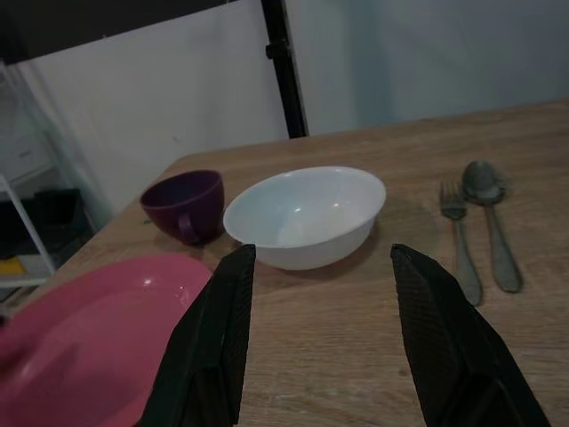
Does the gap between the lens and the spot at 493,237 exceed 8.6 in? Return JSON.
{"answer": true}

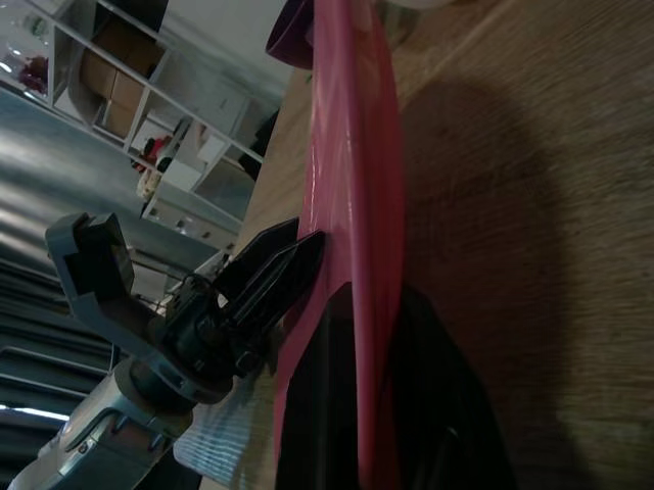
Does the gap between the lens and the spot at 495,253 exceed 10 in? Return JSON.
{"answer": false}

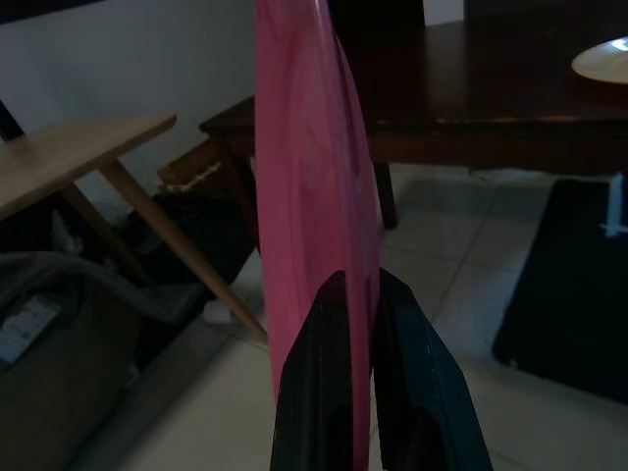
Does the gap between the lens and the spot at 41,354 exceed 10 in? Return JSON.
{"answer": true}

